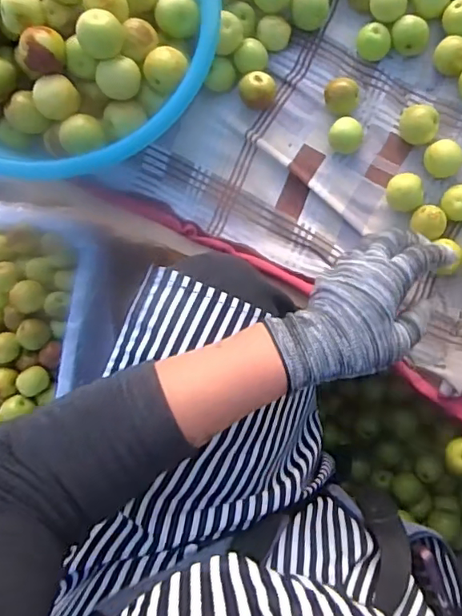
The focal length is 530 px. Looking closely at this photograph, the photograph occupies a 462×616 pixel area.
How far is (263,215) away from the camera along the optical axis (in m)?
0.489

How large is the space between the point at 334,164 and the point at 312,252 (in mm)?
84

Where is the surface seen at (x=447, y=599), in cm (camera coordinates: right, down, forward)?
(16.9, 22.1, 41.2)

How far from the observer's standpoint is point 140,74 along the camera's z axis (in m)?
0.436

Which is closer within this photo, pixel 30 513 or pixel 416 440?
pixel 30 513

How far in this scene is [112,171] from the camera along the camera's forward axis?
1.712ft

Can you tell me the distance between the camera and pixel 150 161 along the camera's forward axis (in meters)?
0.515

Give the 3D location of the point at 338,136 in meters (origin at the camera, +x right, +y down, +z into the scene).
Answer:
(0.097, -0.154, 0.452)

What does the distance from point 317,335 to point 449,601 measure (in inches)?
9.84

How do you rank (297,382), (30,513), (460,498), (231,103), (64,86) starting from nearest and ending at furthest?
1. (30,513)
2. (297,382)
3. (64,86)
4. (231,103)
5. (460,498)

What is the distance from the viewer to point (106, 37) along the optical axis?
16.28 inches

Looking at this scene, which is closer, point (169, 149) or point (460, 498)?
point (169, 149)

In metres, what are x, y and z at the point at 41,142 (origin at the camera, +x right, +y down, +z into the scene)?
(-0.161, -0.149, 0.485)

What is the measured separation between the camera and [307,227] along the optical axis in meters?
0.476

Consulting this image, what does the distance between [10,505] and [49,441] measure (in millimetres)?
37

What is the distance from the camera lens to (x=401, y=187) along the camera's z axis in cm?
43.4

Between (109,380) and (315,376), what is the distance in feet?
0.412

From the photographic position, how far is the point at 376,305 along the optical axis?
0.334 meters

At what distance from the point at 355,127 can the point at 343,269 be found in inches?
6.37

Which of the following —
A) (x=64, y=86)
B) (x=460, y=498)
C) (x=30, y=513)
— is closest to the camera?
(x=30, y=513)

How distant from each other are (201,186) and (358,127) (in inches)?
6.11

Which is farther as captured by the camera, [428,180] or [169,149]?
[169,149]

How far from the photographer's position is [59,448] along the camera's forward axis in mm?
320
